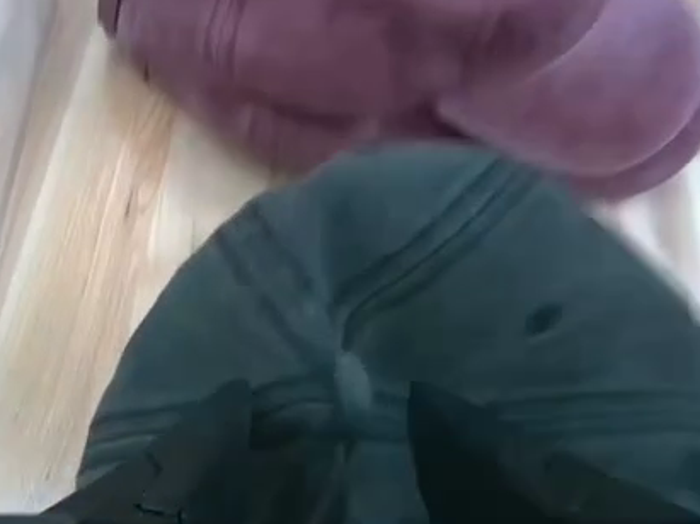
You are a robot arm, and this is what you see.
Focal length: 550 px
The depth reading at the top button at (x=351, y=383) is 4.5 inches.
